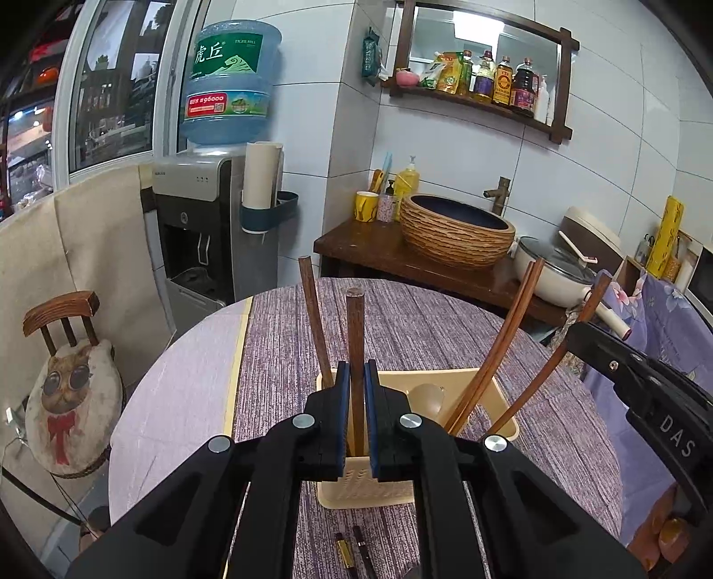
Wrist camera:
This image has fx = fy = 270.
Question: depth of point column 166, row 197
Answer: roughly 60.3 cm

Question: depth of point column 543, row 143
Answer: roughly 75.1 cm

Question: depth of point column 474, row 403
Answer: roughly 20.1 cm

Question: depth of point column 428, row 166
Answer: roughly 97.1 cm

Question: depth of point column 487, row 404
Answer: roughly 19.5 cm

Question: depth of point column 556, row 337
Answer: roughly 64.7 cm

